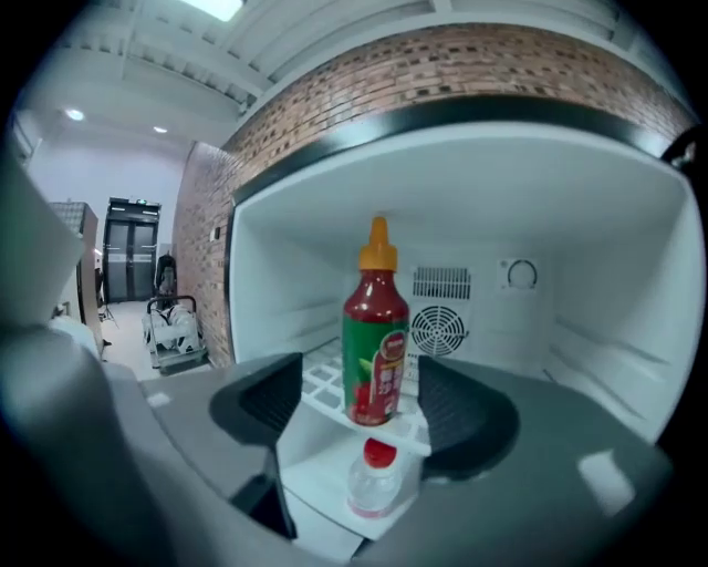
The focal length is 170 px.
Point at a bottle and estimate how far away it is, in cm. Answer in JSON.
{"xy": [374, 329], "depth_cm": 11.3}
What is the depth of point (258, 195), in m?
0.12
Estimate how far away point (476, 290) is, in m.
0.22
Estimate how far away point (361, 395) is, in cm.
11.7
